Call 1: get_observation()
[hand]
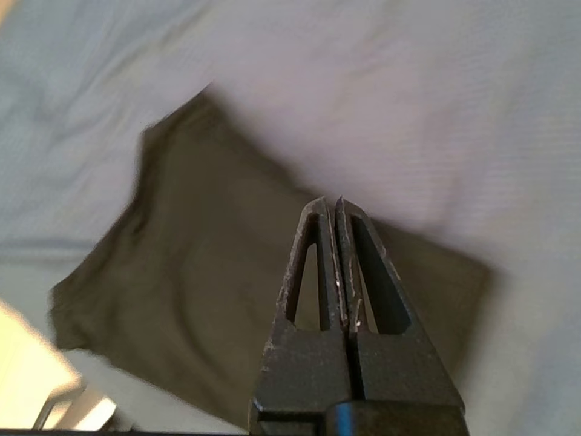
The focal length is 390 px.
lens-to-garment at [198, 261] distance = 14.8 inches
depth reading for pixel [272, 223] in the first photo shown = 14.9 inches
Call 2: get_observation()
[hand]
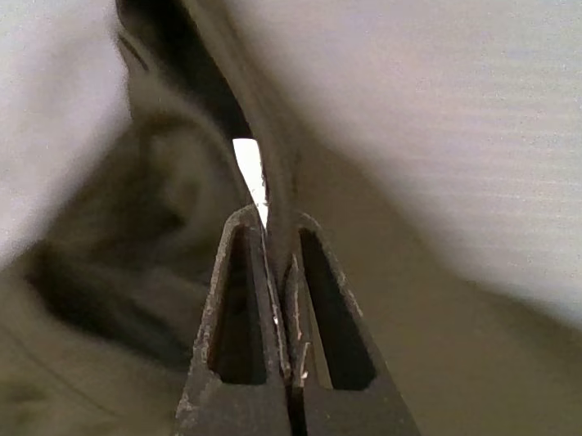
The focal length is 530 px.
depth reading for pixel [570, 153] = 9.6 inches
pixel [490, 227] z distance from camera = 9.3 inches
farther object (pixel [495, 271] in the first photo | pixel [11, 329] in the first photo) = pixel [11, 329] in the first photo
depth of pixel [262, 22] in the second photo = 8.5 inches
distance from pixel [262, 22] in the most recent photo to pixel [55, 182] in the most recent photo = 4.1 inches
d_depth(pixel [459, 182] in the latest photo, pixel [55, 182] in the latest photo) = 1.6 inches
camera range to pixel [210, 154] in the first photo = 15.9 inches
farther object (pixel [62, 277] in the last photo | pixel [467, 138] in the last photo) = pixel [467, 138] in the last photo
